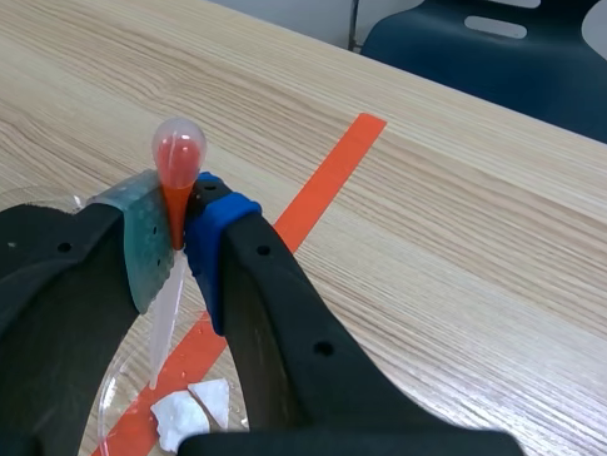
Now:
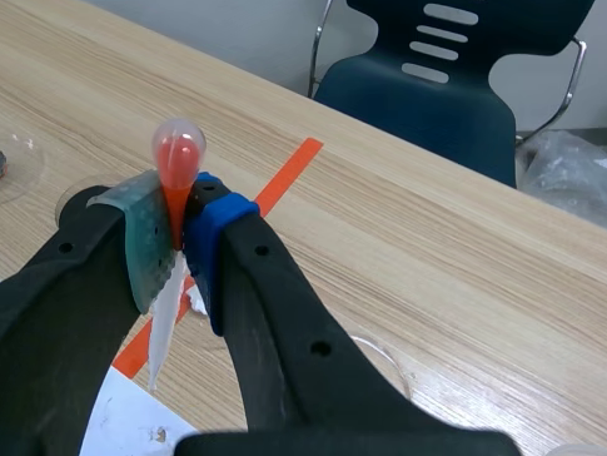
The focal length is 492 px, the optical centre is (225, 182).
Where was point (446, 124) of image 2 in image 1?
[527, 91]
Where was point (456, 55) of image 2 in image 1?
[537, 1]
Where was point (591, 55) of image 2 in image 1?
out of view
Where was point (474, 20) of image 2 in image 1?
out of view
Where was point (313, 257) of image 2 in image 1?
[384, 325]
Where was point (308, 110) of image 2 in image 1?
[360, 72]
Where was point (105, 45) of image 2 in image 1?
out of view
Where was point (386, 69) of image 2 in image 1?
[445, 25]
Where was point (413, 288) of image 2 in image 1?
[577, 386]
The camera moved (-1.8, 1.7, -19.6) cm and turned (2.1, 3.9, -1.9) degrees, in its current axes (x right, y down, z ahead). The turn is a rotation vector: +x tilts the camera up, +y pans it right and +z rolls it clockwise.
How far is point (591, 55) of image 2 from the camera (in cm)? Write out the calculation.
In image 1: out of view, so can't triangulate
Depth by eye ≈ 139.2 cm
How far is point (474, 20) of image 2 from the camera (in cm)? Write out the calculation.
In image 1: out of view, so can't triangulate
Depth by eye ≈ 100.4 cm
